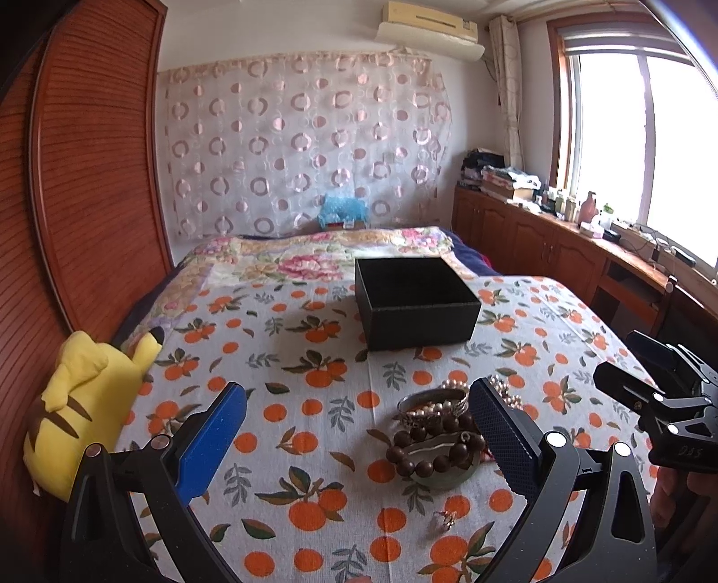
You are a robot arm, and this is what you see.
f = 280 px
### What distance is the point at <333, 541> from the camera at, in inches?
5.4 inches

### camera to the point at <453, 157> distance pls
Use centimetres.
201.6 centimetres

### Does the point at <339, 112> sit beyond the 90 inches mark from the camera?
No

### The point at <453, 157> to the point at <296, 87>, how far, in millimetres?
1401 millimetres

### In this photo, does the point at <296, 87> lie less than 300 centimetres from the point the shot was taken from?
Yes

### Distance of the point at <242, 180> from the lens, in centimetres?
181.5 centimetres

